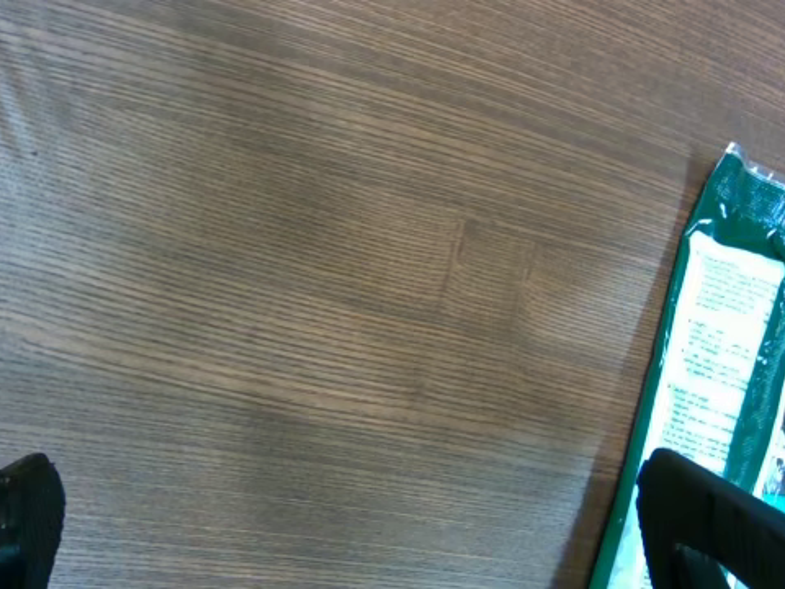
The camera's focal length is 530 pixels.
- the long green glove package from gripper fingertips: 267 mm
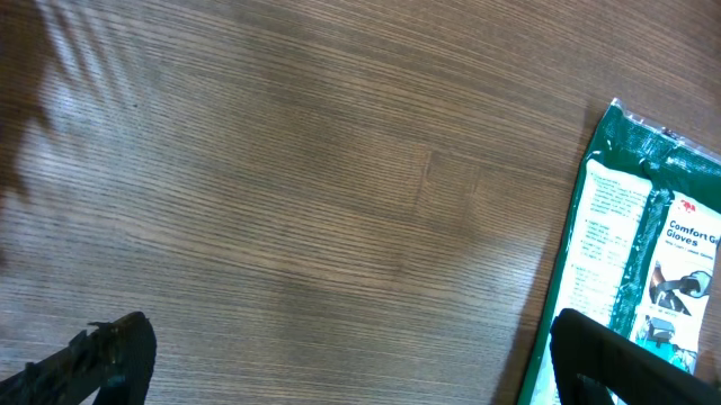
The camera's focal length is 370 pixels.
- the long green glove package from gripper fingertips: 267 mm
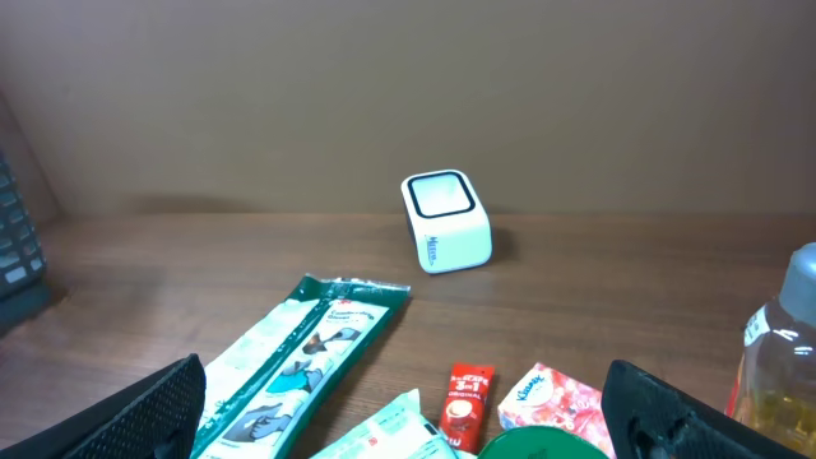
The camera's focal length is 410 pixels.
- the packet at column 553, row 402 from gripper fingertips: 233 mm
